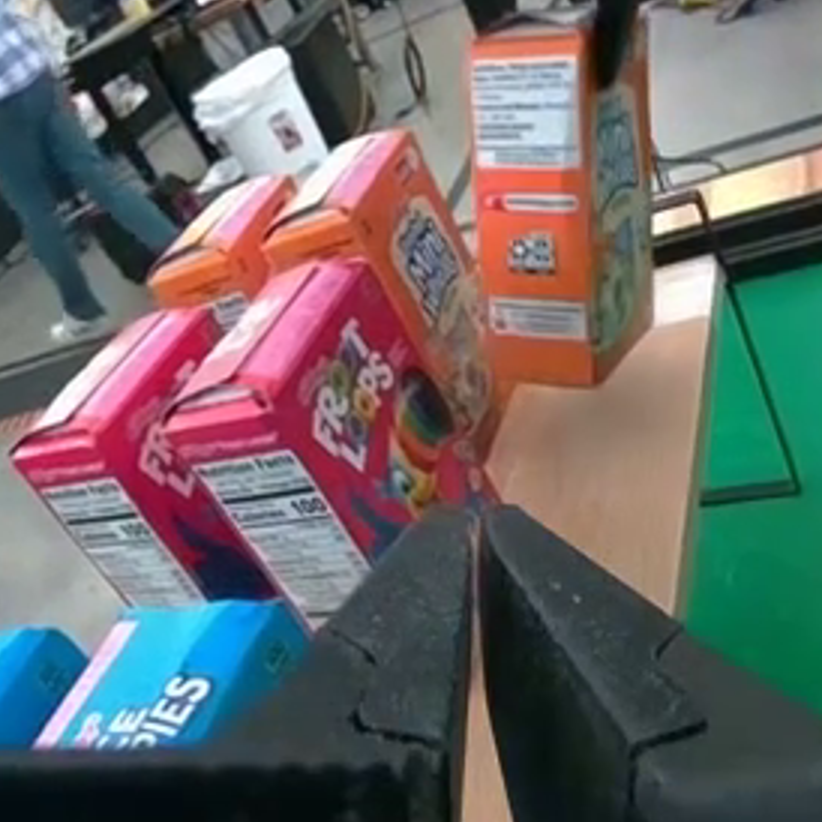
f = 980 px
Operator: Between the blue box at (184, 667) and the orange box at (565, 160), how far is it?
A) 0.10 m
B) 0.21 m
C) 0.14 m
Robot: B
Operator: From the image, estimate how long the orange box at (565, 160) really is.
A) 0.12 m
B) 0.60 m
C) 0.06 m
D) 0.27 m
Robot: A
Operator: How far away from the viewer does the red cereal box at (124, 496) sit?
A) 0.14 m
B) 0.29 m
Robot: B
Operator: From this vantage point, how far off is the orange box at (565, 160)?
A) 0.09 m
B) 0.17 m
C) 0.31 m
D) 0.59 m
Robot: C
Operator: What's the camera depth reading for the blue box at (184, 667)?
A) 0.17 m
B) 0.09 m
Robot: A
